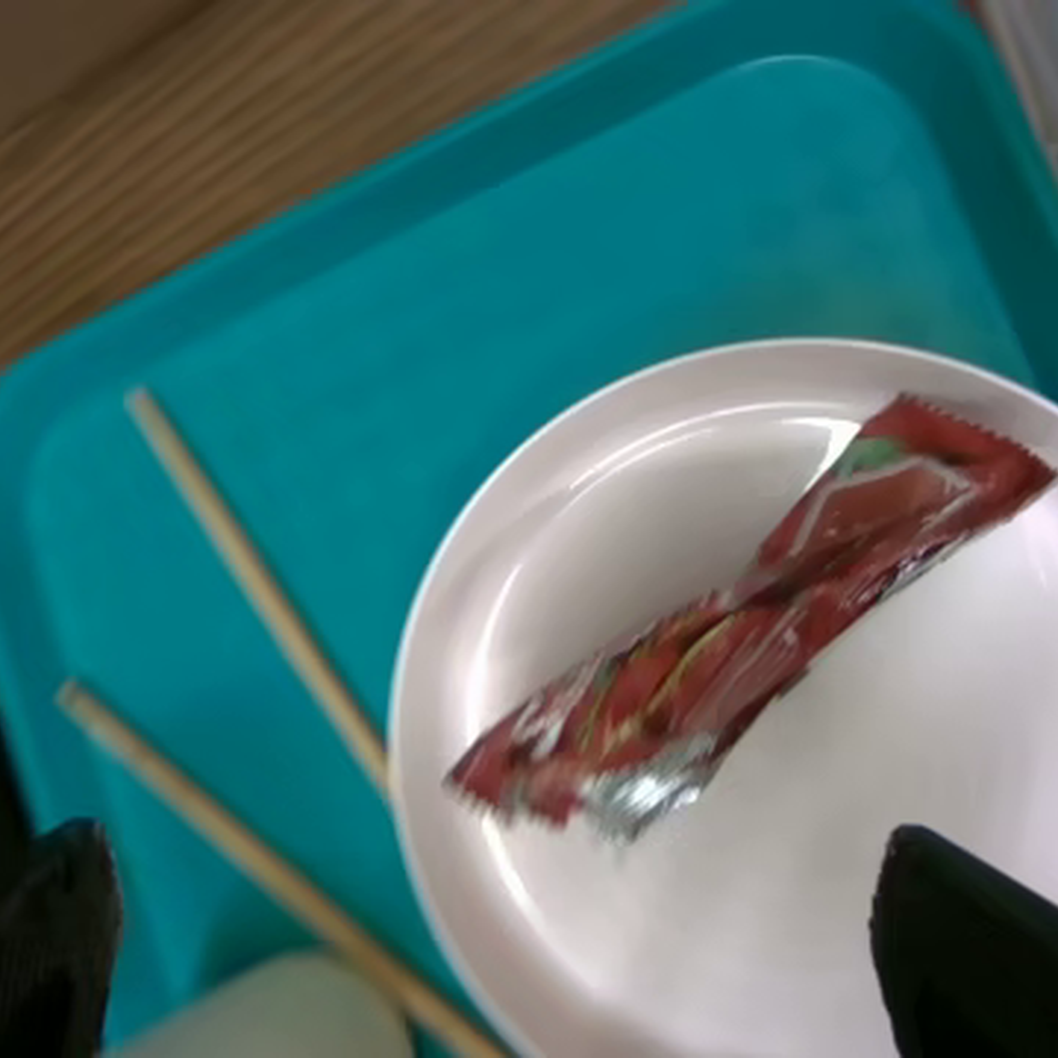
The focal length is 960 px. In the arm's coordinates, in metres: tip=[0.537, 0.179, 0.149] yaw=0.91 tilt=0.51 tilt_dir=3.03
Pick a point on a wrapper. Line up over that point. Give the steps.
Wrapper: pixel (606, 750)
Going straight down, the gripper lands at: (640, 689)
Offset right in the image: about -0.007 m
Offset up in the image: about -0.014 m
Image right, in the arm's axes = (cos(yaw), sin(yaw)) = (cos(0.91), sin(0.91)) = (0.614, 0.790)
Image up, in the arm's axes = (-sin(yaw), cos(yaw)) = (-0.790, 0.614)
Move = offset right * image right + offset up * image up = -0.007 * (0.614, 0.790) + (-0.014) * (-0.790, 0.614) = (0.007, -0.014) m
New position = tip + move = (0.537, 0.179) + (0.007, -0.014) = (0.544, 0.165) m
Length of the move = sqrt(0.007^2 + (-0.014)^2) = 0.016 m
Lined up already (within 0.02 m)? 0.016 < 0.02, so yes
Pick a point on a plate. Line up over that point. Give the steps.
Plate: pixel (1038, 709)
Going straight down, the gripper lands at: (640, 689)
Offset right in the image: about 0.083 m
Offset up in the image: about -0.005 m
Image right, in the arm's axes = (cos(yaw), sin(yaw)) = (cos(0.91), sin(0.91)) = (0.614, 0.790)
Image up, in the arm's axes = (-sin(yaw), cos(yaw)) = (-0.790, 0.614)
Move = offset right * image right + offset up * image up = 0.083 * (0.614, 0.790) + (-0.005) * (-0.790, 0.614) = (0.055, 0.062) m
New position = tip + move = (0.537, 0.179) + (0.055, 0.062) = (0.592, 0.241) m
Length of the move = sqrt(0.055^2 + 0.062^2) = 0.083 m
Lined up already (within 0.02 m)? 0.083 >= 0.02, so no
